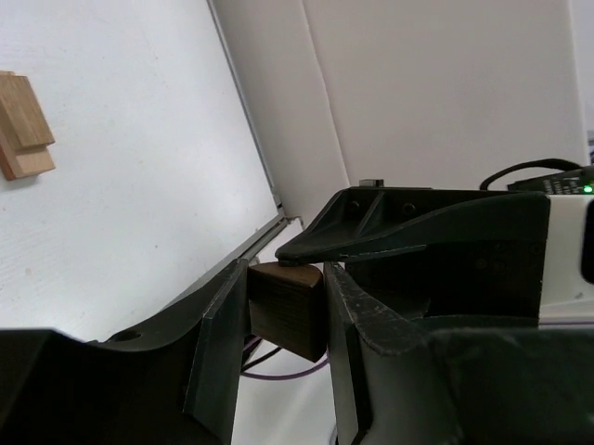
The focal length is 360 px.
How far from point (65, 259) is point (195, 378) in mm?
358

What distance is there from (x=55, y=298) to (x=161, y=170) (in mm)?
211

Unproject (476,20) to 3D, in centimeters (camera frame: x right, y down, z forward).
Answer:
(27.9, -32.6, 56.6)

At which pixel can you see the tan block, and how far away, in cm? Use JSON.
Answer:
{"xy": [23, 125], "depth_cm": 30.6}

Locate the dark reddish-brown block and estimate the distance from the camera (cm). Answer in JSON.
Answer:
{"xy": [286, 311], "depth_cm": 13.4}

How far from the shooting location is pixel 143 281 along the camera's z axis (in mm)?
440

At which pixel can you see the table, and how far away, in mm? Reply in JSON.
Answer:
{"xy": [139, 158], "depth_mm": 461}

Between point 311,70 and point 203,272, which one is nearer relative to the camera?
point 203,272

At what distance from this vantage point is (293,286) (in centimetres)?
13.0

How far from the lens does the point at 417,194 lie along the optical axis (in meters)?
0.187

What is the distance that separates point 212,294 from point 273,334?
0.141 ft

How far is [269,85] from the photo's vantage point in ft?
2.338

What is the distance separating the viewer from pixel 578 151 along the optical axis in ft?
1.906

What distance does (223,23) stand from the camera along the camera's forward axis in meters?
0.697

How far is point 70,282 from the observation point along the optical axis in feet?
1.192

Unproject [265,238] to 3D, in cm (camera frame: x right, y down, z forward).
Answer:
(-6.5, 2.1, 70.0)

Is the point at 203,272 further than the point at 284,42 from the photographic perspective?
No

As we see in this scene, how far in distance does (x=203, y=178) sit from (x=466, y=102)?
1.502ft

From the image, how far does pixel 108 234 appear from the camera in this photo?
1.337 feet

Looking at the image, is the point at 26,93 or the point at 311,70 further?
the point at 311,70
